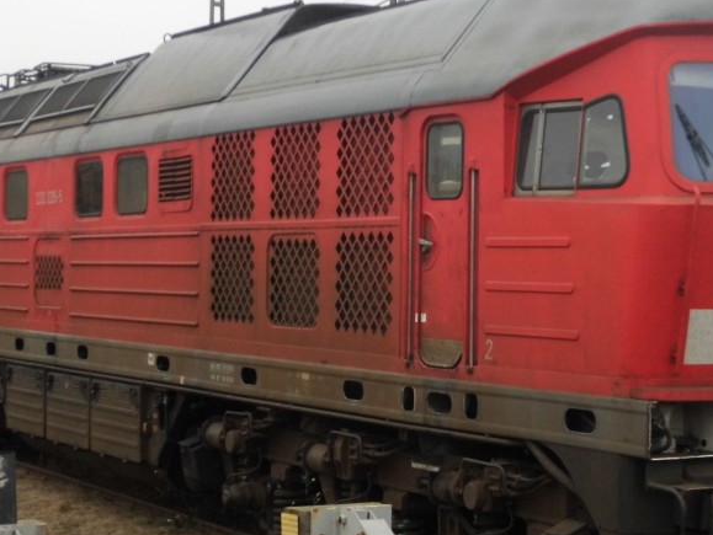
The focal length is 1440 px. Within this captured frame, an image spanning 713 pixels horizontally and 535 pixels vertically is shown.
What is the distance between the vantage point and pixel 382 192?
8.50 metres

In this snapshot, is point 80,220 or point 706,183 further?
point 80,220

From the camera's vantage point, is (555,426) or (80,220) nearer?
(555,426)

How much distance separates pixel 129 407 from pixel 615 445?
573cm

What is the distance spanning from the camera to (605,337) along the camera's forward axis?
22.6 feet

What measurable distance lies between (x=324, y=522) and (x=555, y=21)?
11.7ft

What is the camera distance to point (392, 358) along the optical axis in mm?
8347

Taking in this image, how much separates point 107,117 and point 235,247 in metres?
2.80

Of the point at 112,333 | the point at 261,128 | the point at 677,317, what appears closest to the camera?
the point at 677,317

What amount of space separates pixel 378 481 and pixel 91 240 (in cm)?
434

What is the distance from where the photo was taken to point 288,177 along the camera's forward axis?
9491 millimetres

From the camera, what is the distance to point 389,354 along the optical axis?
8.37 meters

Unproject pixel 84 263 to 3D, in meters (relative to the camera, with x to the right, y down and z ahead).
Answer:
(-2.29, -0.03, 12.23)

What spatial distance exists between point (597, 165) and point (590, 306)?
72 centimetres

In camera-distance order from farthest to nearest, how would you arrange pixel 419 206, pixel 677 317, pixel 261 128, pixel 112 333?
pixel 112 333, pixel 261 128, pixel 419 206, pixel 677 317

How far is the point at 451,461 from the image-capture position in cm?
809

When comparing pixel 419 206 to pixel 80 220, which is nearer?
pixel 419 206

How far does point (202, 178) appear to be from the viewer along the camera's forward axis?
1050 centimetres

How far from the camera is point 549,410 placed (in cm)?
717

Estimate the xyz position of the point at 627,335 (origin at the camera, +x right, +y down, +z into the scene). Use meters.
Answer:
(1.28, 0.32, 6.77)

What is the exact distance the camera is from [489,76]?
7690mm

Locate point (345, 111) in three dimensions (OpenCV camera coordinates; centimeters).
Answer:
(-7, -96, 883)

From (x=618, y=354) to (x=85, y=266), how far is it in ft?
21.3
